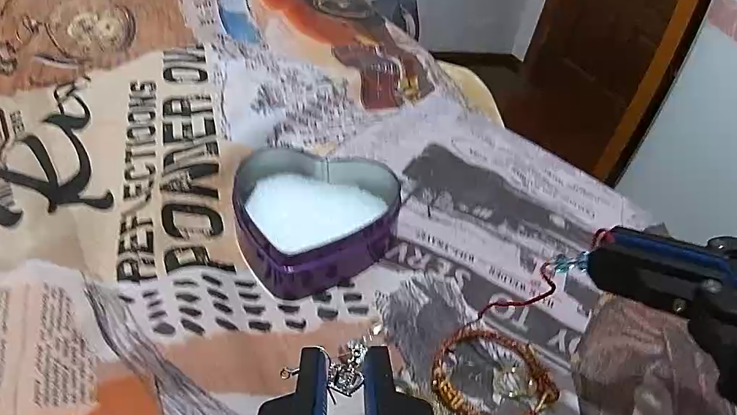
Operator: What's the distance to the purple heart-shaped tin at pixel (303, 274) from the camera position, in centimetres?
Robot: 23.0 cm
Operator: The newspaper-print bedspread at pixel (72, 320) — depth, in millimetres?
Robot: 175 mm
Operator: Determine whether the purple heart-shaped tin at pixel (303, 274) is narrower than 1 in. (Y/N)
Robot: N
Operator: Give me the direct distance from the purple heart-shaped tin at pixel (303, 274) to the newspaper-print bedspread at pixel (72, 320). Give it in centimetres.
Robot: 11.8 cm
